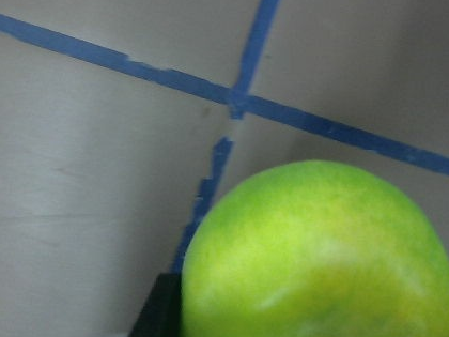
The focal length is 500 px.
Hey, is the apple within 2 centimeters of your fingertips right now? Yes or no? no
